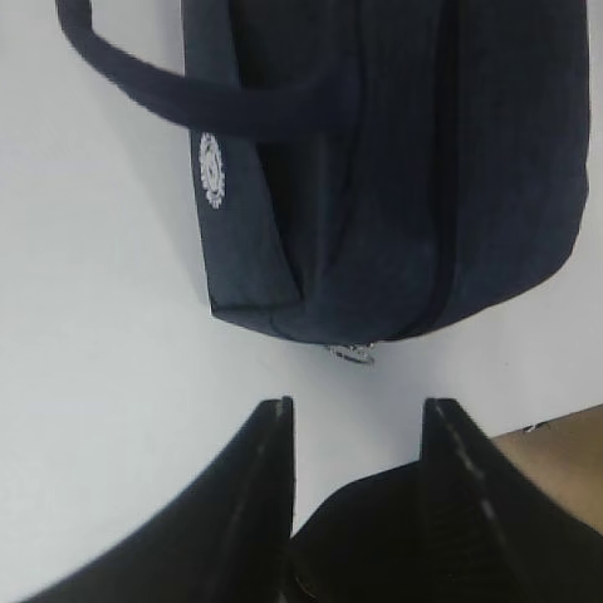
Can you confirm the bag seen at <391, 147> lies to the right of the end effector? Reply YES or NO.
YES
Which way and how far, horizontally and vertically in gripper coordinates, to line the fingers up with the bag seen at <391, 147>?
Shift 0.010 meters right and 0.043 meters up.
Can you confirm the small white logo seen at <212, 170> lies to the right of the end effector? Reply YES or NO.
NO
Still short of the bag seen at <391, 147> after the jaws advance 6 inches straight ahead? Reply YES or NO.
NO
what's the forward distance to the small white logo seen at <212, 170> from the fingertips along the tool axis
0.208 meters in the pointing direction.
